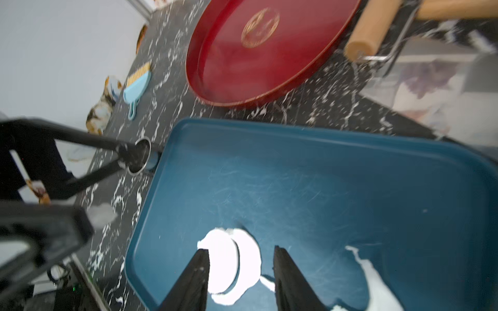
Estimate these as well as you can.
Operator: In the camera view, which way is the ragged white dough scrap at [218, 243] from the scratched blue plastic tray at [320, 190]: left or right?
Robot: left
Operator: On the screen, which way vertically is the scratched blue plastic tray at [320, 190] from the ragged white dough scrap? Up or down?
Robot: up
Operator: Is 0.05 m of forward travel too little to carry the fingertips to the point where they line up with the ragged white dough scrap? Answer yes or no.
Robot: yes
